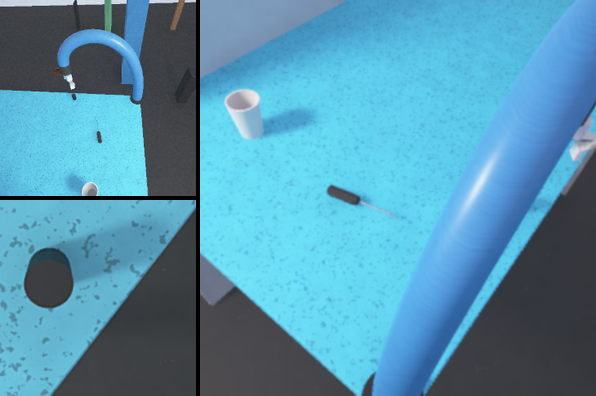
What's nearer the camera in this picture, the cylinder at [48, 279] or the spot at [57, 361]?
The cylinder at [48, 279] is closest.
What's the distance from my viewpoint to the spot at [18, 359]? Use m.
0.276 meters or so.
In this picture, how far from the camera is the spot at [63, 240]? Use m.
Approximately 0.256 meters.
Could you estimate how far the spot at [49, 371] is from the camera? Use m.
0.281 meters, roughly.
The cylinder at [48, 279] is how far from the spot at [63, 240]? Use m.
Close to 0.045 meters.
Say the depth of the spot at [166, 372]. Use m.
Somewhere near 1.298 meters.
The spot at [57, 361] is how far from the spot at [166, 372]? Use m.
Best guess: 1.063 meters.
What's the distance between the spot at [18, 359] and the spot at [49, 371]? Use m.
Somewhere around 0.023 meters.
